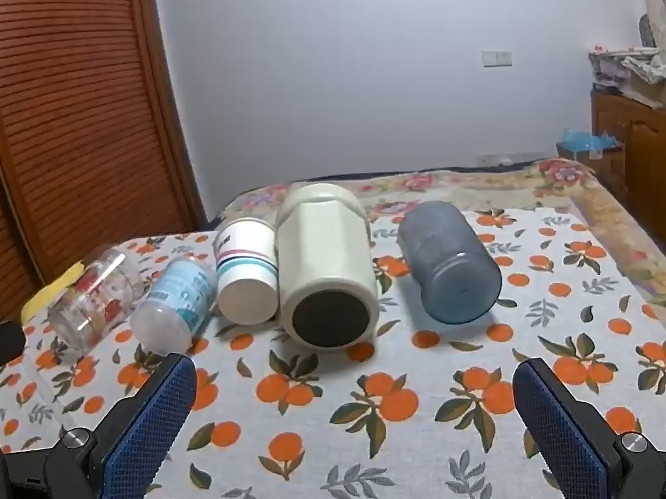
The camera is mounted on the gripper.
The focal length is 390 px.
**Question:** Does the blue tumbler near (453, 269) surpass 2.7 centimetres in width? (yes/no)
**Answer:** Yes

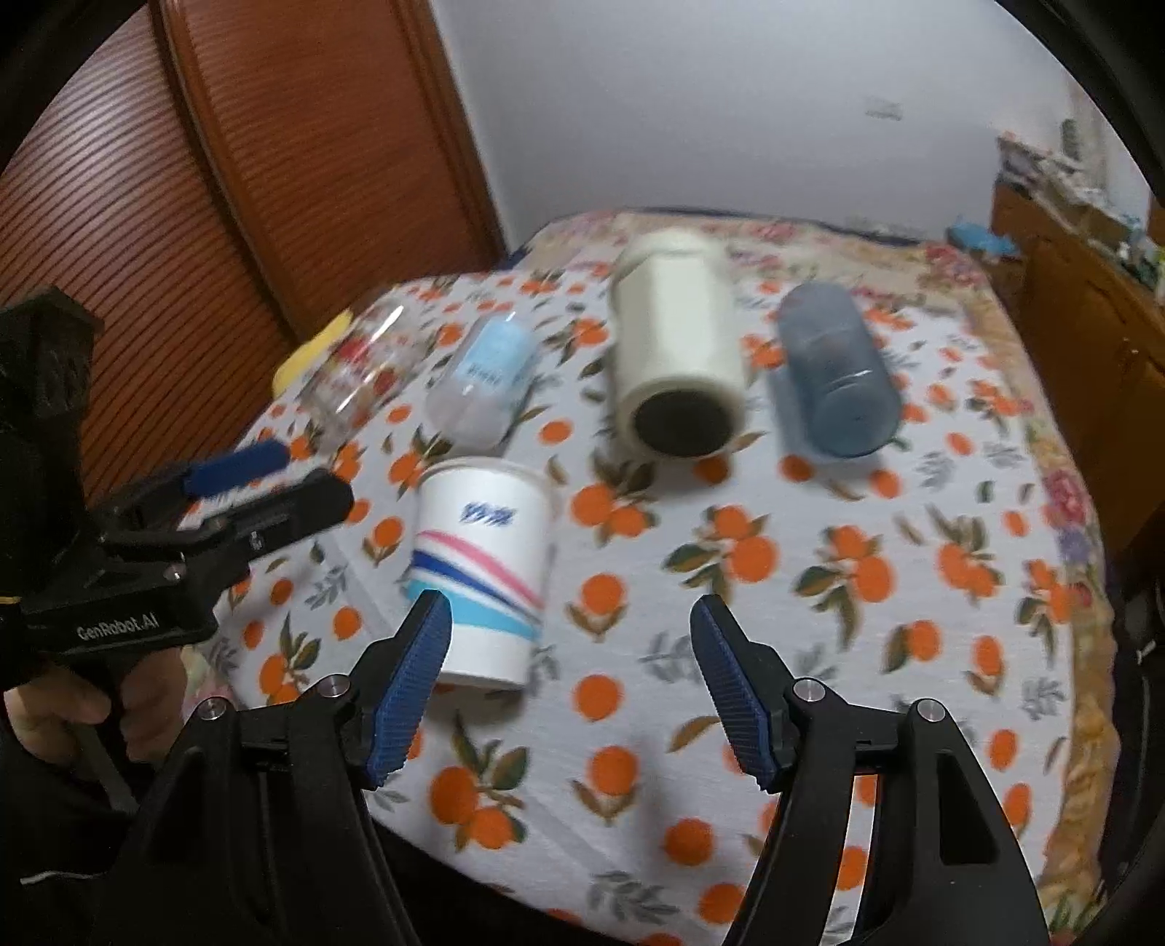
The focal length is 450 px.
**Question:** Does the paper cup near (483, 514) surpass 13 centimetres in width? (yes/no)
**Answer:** No

